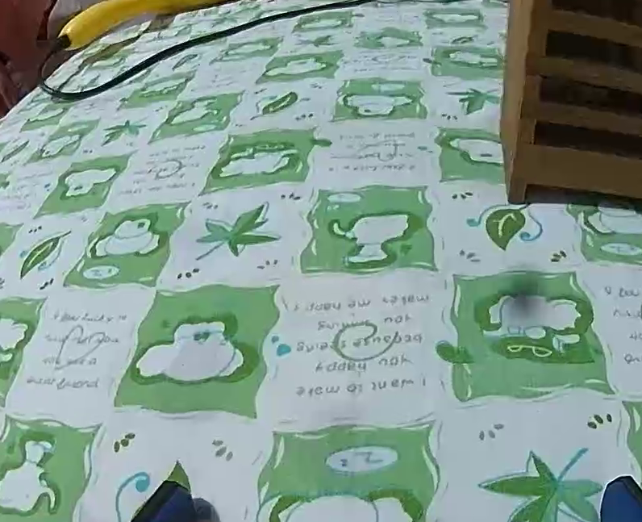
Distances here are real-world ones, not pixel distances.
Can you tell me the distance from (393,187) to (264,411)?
0.10 metres

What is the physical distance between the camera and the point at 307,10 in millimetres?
370

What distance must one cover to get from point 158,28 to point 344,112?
307 millimetres

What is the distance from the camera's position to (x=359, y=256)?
16.0cm

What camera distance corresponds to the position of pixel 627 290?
0.452ft

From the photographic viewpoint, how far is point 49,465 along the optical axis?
0.393ft

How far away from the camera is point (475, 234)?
0.530ft

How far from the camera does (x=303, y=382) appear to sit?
129 mm

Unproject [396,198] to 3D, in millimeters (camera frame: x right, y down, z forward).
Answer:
(27, -23, 178)

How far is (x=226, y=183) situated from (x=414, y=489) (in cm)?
14.1

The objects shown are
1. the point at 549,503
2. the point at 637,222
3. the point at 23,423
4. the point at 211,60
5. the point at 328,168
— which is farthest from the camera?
the point at 211,60

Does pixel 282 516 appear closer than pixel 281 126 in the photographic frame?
Yes

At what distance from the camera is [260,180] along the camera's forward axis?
0.20 m

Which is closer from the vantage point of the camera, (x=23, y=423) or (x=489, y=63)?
(x=23, y=423)

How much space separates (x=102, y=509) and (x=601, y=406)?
0.446 ft

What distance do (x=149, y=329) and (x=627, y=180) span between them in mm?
172

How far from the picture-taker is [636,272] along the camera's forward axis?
0.467ft

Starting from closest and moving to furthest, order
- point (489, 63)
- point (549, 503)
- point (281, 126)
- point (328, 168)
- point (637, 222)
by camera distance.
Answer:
1. point (549, 503)
2. point (637, 222)
3. point (328, 168)
4. point (281, 126)
5. point (489, 63)

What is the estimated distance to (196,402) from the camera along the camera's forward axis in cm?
12.9

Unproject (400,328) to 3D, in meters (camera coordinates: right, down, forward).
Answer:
(0.022, 0.019, 0.137)

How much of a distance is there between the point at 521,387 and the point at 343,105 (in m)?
0.16

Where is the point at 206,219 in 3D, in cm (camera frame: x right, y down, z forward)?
(-4.4, -1.7, 18.5)
